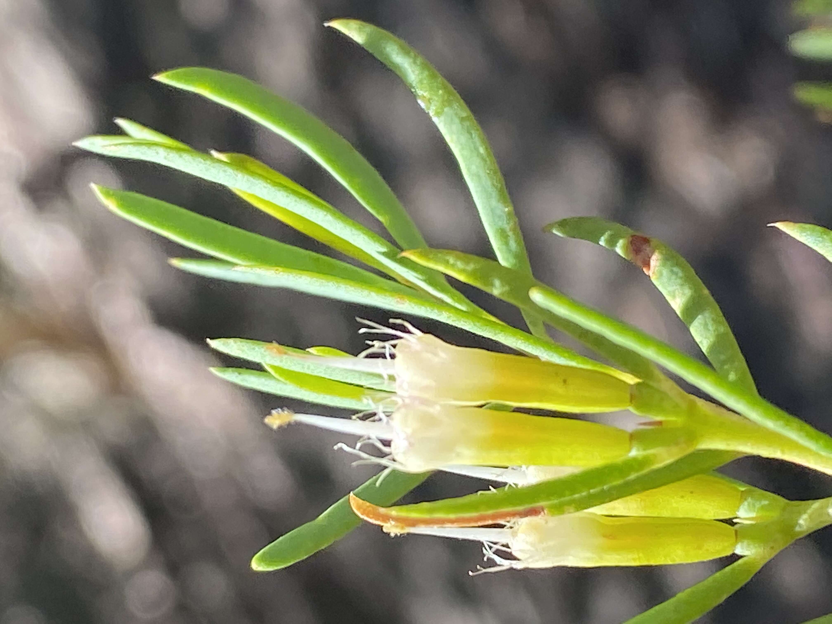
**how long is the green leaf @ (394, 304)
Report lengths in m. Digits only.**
0.013

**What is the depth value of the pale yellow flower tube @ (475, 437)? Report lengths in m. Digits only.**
0.028

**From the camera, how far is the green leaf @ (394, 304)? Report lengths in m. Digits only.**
0.029

